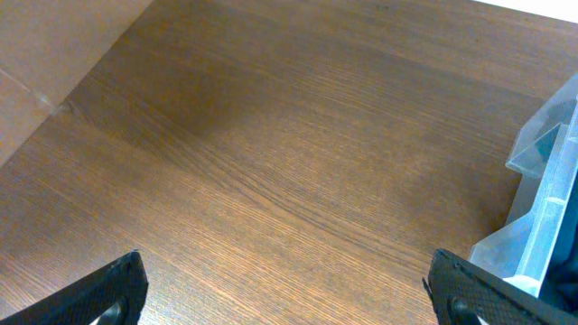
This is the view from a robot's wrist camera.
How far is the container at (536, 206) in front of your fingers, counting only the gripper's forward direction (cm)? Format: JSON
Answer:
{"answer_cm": 9.3}
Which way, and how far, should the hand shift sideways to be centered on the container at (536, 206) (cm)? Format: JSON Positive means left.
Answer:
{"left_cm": -16.7}
